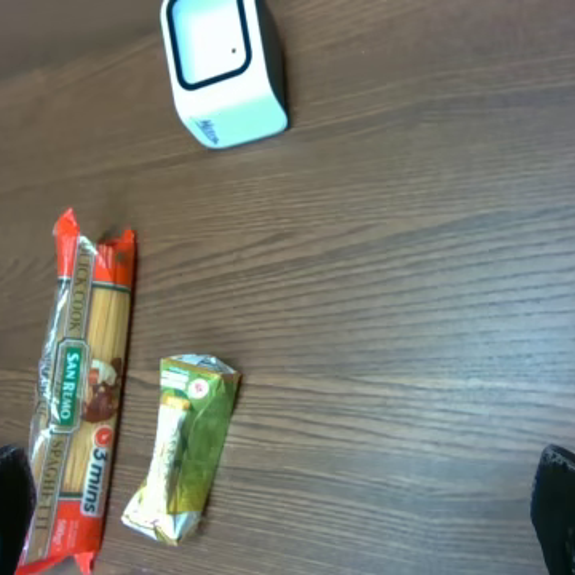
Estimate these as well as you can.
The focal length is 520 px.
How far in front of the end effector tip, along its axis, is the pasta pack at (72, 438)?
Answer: 26.5 cm along the approach axis.
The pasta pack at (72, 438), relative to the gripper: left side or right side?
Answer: It's left for the pasta pack at (72, 438).
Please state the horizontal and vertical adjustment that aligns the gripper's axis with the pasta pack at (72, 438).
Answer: The gripper should go 17.4 cm left and 22.3 cm down.
